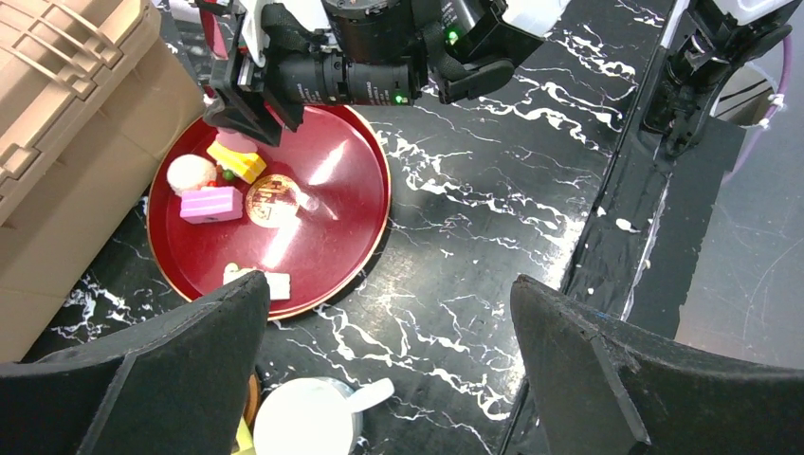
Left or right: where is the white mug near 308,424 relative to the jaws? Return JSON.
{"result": "left"}

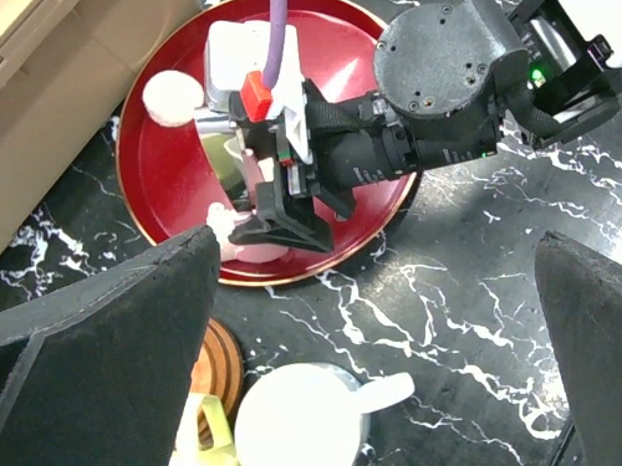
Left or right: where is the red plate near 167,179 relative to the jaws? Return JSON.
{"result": "left"}

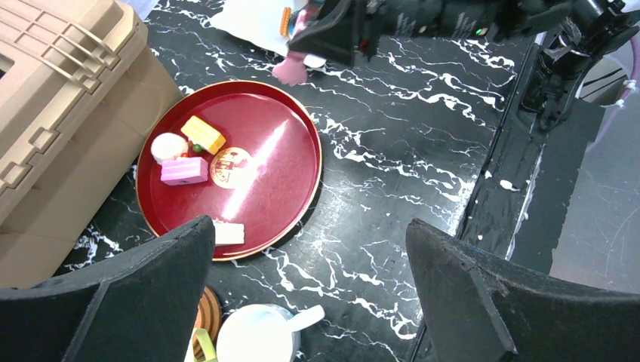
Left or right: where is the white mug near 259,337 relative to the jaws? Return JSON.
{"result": "left"}

